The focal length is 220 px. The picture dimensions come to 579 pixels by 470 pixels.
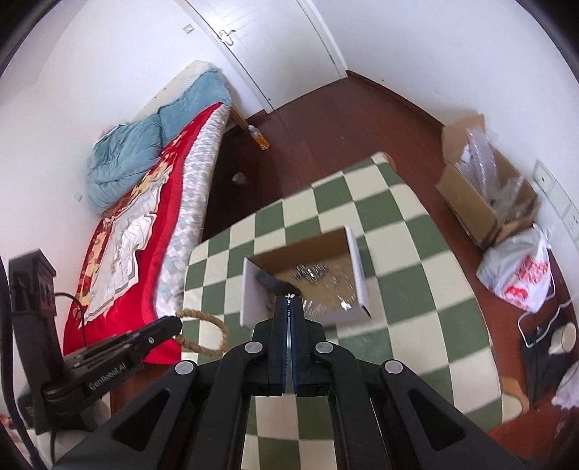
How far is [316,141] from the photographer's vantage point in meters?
1.347

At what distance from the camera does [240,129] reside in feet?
6.872

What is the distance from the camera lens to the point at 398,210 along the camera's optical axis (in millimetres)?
353

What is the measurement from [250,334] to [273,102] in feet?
7.331

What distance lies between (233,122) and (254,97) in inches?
14.02

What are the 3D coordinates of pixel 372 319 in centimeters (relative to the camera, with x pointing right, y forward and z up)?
(12.1, 29.2, -10.6)

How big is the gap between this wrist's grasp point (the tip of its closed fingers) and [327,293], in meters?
0.229

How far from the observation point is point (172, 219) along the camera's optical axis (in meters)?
0.716

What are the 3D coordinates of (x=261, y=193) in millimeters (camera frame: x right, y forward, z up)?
(-163, 1326, 315)

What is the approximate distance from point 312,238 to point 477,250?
0.701 metres

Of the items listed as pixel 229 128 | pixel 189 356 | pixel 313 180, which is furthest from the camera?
pixel 229 128

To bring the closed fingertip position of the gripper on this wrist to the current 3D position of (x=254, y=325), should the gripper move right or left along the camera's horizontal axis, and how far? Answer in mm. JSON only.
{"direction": "left", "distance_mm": 54}

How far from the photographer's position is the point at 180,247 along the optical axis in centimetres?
64.2

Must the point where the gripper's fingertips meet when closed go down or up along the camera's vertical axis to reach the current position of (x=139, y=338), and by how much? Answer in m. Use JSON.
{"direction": "down", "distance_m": 0.036}

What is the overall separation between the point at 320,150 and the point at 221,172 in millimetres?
908

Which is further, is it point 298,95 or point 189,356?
point 298,95

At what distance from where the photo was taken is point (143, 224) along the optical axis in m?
0.812

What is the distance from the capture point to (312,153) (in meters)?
1.296

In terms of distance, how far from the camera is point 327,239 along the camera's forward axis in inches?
13.11

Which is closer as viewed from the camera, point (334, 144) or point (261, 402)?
point (261, 402)

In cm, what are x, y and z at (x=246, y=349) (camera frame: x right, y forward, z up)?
(-1.6, 7.7, -3.9)

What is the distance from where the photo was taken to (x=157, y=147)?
153.1 cm

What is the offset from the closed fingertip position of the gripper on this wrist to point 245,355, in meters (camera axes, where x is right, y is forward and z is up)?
(-0.016, -0.056, -0.004)

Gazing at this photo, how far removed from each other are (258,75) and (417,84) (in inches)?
58.48

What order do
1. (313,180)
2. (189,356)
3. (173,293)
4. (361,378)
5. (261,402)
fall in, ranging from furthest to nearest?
(313,180) > (173,293) > (189,356) > (261,402) > (361,378)

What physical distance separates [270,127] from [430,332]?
1981 millimetres

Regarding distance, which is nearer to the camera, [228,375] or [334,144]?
[228,375]
